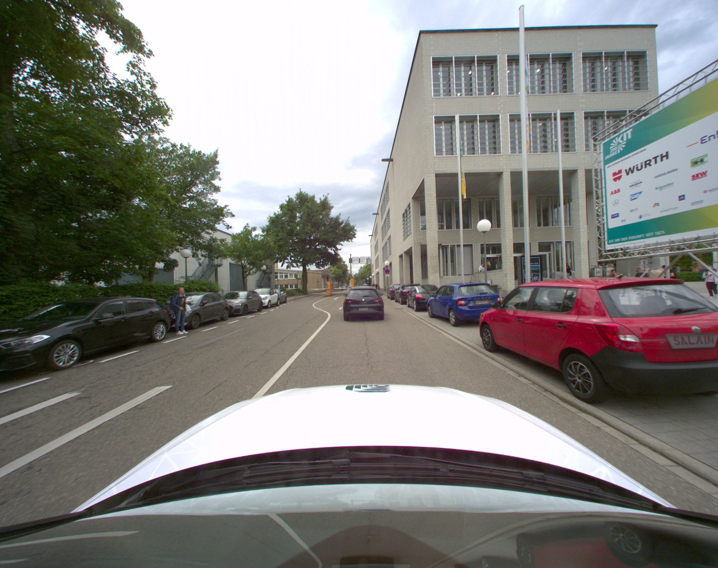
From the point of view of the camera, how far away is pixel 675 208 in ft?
19.4

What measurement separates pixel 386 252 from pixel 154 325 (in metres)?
41.9

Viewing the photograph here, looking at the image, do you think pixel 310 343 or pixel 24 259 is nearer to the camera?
pixel 310 343

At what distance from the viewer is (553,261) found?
25.0m

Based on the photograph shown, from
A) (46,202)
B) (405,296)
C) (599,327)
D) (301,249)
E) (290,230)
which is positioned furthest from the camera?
(301,249)

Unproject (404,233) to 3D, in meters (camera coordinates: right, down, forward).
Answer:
(4.50, -5.37, 29.87)

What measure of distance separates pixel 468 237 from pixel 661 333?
2290 centimetres

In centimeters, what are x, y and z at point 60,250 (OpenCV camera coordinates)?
(-1333, -141, 1181)

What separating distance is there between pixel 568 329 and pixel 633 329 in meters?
0.66

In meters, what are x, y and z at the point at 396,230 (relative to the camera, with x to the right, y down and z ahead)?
(4.22, -6.64, 34.94)

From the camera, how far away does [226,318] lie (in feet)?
44.1

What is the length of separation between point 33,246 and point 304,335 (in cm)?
1064

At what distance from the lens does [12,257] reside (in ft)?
26.9

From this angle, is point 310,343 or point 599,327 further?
point 310,343

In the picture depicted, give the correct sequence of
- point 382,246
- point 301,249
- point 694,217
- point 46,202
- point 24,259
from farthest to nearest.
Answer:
1. point 382,246
2. point 301,249
3. point 24,259
4. point 46,202
5. point 694,217

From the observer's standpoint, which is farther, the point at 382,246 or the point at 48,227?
the point at 382,246

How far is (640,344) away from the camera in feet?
9.62

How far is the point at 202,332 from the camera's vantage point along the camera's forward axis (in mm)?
9803

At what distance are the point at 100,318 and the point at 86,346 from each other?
0.75 metres

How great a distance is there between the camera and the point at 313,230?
43194 millimetres

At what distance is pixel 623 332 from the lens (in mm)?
2965

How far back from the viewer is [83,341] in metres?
6.16

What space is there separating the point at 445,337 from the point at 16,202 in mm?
12700
